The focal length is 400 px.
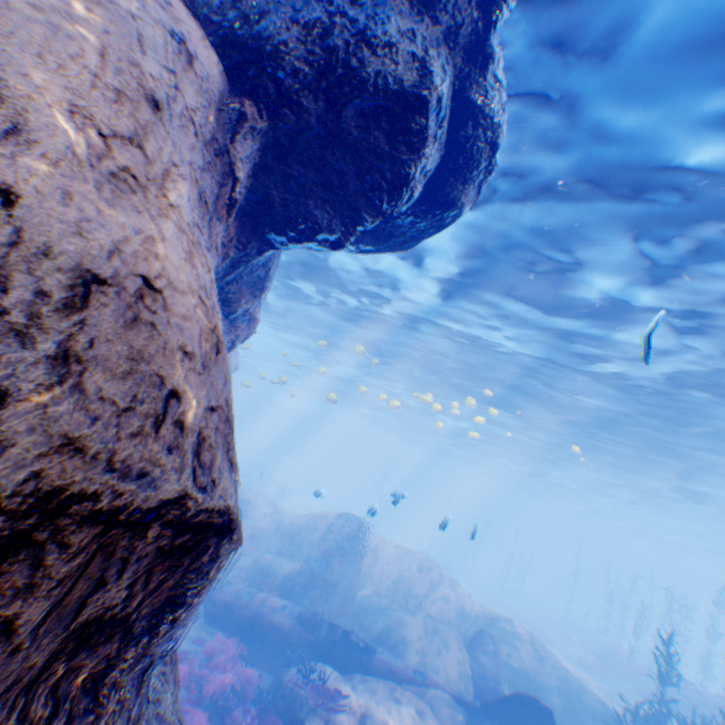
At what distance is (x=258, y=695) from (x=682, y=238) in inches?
607

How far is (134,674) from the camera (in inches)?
73.7

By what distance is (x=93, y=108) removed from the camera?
1.78m

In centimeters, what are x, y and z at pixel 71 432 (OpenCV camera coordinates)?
(-94, 23, 129)

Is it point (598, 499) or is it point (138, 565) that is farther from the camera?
point (598, 499)

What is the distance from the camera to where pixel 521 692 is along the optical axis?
33.9ft

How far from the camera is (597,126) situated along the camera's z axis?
282 inches

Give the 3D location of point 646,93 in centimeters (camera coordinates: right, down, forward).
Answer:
(463, -438, 638)

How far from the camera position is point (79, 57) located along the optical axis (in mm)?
1803

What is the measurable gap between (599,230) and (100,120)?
10.2 meters

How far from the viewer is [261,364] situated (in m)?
44.5

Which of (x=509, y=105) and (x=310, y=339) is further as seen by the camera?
(x=310, y=339)

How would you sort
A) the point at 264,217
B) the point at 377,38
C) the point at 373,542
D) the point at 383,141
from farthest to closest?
1. the point at 373,542
2. the point at 264,217
3. the point at 383,141
4. the point at 377,38

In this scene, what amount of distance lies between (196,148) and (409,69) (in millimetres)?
2150

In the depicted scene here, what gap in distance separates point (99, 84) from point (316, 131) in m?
2.51

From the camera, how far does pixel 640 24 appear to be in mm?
5661

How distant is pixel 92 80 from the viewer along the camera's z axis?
1818 millimetres

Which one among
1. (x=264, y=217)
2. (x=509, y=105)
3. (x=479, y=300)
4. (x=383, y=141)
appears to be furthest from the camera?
(x=479, y=300)

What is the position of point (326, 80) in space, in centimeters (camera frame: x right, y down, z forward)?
(-32, -255, 362)

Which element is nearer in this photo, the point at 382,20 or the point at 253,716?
the point at 382,20

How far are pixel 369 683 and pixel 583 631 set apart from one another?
1531 inches

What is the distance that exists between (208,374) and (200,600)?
3.99 feet

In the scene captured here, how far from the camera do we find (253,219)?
15.2 feet
